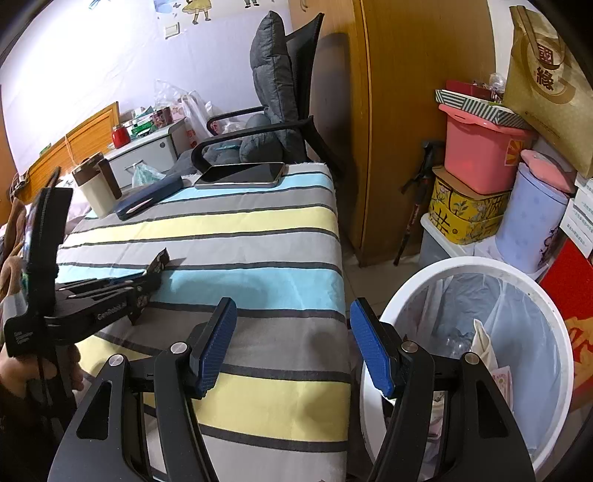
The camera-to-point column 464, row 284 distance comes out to 190 mm.
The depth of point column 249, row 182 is 351 mm.
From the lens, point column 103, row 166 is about 313 mm away.
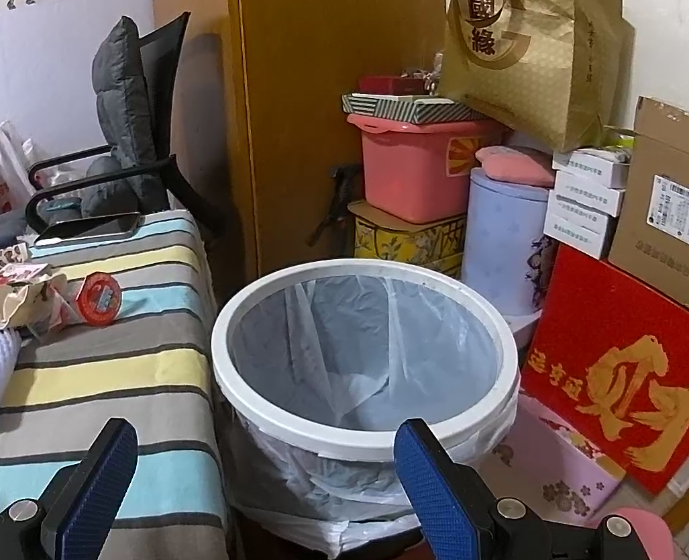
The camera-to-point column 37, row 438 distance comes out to 195 mm.
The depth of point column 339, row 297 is 429 mm.
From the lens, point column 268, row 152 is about 786 mm away.
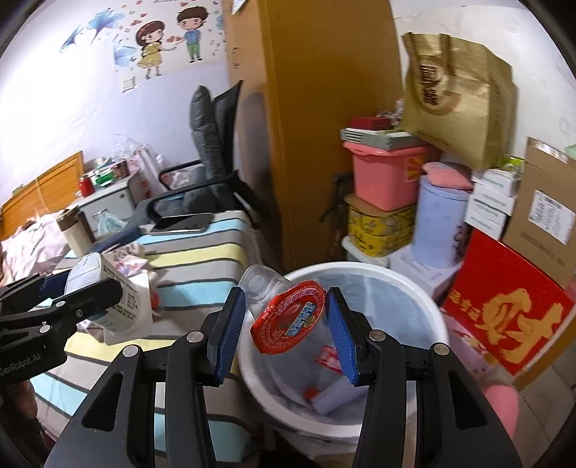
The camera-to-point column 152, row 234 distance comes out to 472 mm.
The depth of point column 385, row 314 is 302 mm.
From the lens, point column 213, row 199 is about 665 mm away.
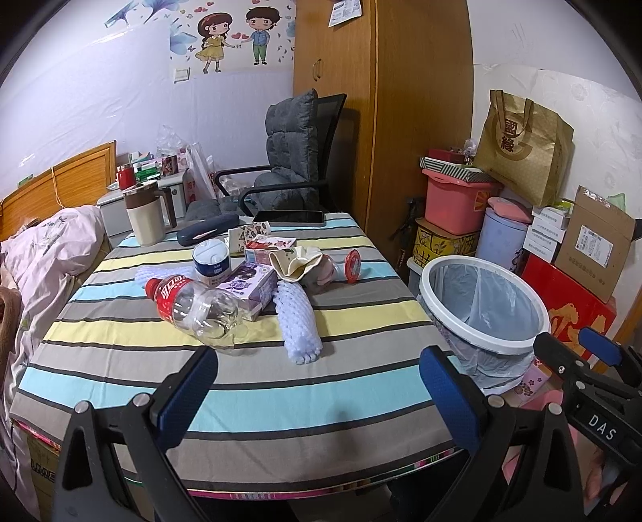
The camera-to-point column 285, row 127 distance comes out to 672 mm.
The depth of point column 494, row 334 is 386 mm.
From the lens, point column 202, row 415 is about 171 mm away.
